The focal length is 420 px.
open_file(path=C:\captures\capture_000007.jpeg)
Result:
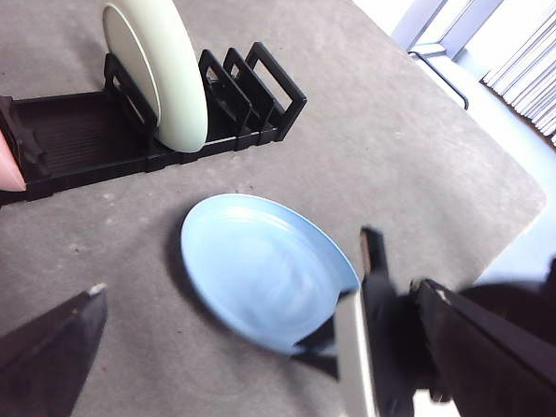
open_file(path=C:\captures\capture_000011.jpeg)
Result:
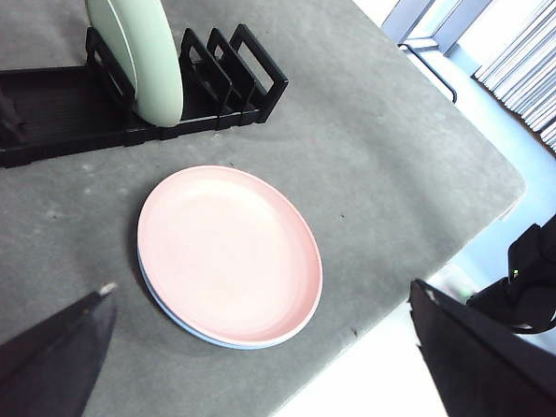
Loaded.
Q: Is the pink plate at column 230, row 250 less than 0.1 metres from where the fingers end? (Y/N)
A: N
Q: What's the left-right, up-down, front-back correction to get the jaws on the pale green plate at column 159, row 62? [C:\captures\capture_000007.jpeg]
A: left by 0.087 metres, then up by 0.049 metres, then forward by 0.262 metres
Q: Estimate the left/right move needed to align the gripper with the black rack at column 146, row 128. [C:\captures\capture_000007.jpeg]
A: left by 0.126 metres
